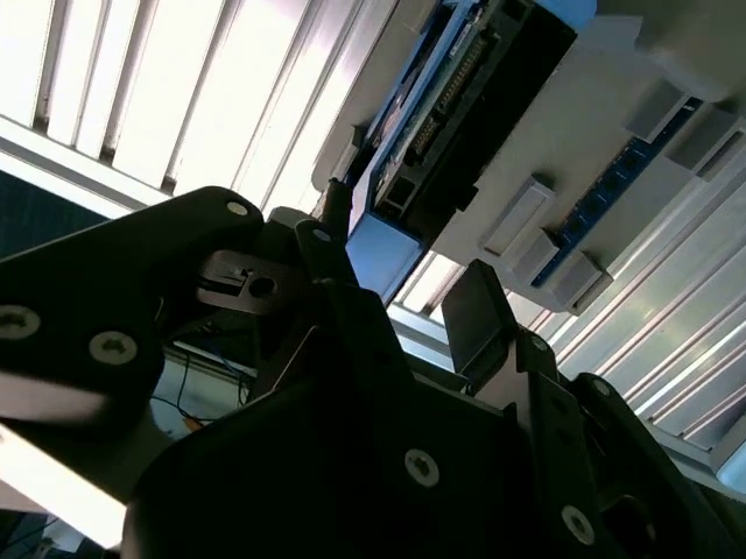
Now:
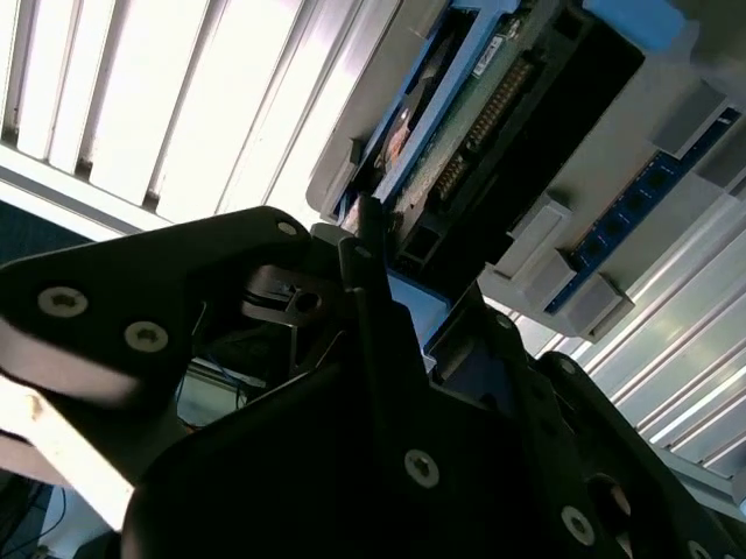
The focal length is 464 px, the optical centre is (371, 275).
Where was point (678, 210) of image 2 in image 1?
[653, 191]
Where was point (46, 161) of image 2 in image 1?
[73, 147]
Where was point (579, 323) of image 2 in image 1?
[564, 297]
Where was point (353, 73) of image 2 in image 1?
[355, 66]
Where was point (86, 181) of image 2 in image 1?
[110, 165]
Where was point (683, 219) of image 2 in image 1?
[657, 200]
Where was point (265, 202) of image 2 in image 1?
[273, 185]
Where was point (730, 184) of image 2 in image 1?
[696, 166]
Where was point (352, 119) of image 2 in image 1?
[353, 108]
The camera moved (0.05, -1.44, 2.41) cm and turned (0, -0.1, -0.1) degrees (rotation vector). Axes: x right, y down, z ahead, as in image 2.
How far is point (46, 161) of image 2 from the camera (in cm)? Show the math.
Match in image 1: (73, 147)
Lens distortion: small
Corrected for the turn = (73, 147) rotated by (0, 0.1, 0.1) degrees = (74, 147)
Disparity in x = 74 - 46 = 28 px
Pixels from centre = 74 - 371 = -297 px
Depth = (focal length · move right - pixels from centre · move ahead) / disparity = (464 · 0.05 - (-297) · 2.41) / 28 = (23.2 - (-715.77)) / 28 = 738.97 / 28 = 26.4 cm
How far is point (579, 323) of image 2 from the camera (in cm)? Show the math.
Match in image 1: (564, 297)
Lens distortion: small
Corrected for the turn = (564, 297) rotated by (0, 0.1, 0.1) degrees = (565, 297)
Disparity in y = 297 - 323 = -26 px
Pixels from centre = 297 - 275 = 22 px
Depth = (focal length · move down - pixels from centre · move ahead) / disparity = (464 · (-1.44) - 22 · 2.41) / (-26) = (-668.16 - 53.02) / (-26) = -721.18 / (-26) = 27.7 cm
